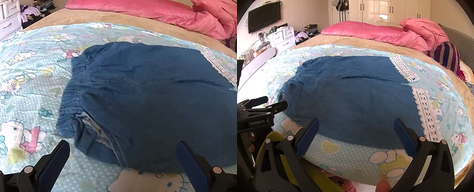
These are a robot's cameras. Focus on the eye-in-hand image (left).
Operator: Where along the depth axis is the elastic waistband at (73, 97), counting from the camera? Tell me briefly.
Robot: Measured from the camera, the elastic waistband at (73, 97) is 0.198 m away.
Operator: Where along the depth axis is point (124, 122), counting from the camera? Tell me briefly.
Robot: Measured from the camera, point (124, 122) is 0.174 m away.
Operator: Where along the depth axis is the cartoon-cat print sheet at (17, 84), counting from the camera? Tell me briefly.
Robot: Measured from the camera, the cartoon-cat print sheet at (17, 84) is 0.250 m away.
